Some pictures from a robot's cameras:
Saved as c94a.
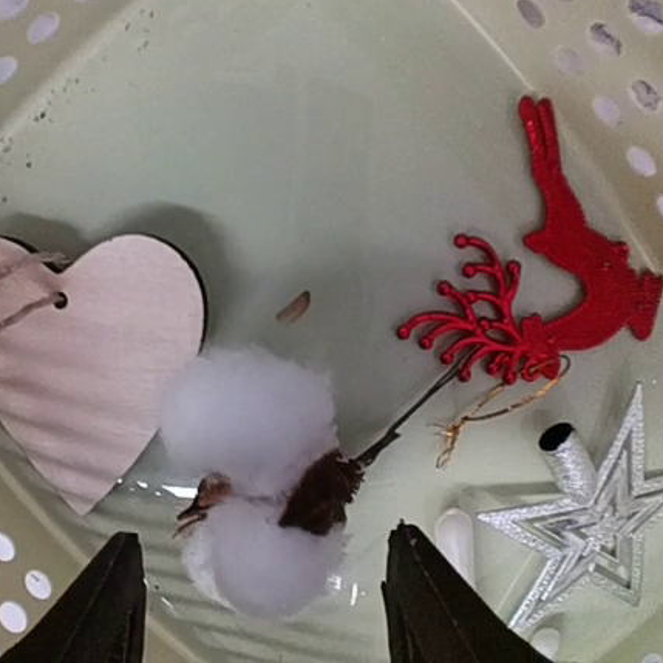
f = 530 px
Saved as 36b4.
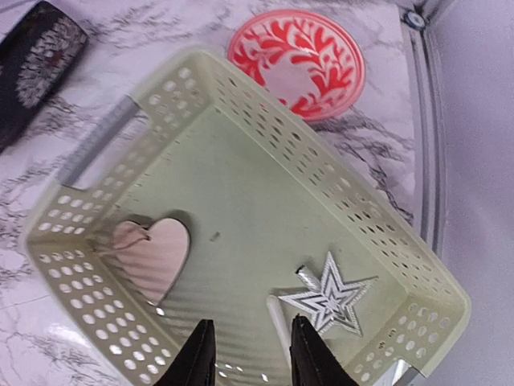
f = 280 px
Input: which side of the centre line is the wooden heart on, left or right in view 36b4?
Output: left
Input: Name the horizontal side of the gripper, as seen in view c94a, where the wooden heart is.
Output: left
